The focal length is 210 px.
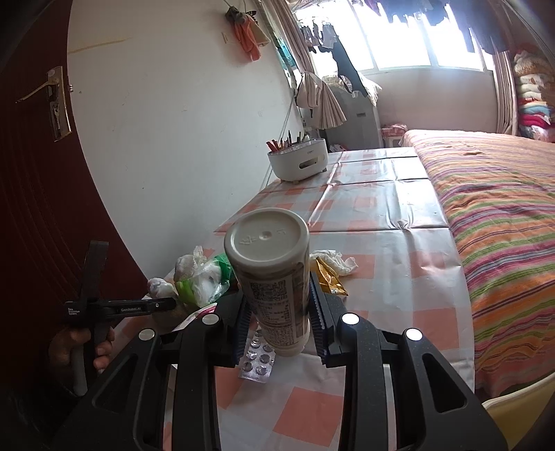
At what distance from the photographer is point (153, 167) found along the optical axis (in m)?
0.602

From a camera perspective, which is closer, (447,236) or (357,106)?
(447,236)

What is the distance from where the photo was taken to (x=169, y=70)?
1.927ft

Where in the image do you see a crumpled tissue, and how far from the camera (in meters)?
[333,260], 0.295 meters

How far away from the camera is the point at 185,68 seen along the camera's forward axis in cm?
64.6

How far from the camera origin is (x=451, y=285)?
0.203 m

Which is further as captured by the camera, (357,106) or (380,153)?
(357,106)

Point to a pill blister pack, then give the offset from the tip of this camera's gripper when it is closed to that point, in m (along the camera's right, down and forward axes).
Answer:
(258, 361), offset (-0.023, 0.108, 0.068)

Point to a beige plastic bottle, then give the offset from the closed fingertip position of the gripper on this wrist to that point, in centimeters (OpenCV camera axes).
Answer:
(274,278), offset (-0.2, -2.0, -6.2)

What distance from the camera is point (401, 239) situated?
0.320 m

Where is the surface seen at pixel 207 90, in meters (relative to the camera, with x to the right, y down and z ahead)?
(-0.317, -0.610, 0.765)

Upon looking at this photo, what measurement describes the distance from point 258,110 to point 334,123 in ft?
2.583

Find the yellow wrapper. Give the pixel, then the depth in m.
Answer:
(326,278), 0.253 m

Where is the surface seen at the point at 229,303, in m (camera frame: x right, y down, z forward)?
(-0.022, 0.034, 0.089)

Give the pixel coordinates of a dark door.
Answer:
[34, 173]

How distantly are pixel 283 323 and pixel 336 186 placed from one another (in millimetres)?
559

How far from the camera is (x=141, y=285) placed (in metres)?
0.423

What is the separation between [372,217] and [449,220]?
0.175 m

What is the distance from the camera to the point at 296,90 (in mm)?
1471

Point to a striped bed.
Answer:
(496, 215)

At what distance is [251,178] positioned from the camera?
1.054 metres

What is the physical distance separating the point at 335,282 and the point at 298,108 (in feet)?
5.405

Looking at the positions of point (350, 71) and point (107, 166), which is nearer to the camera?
point (107, 166)
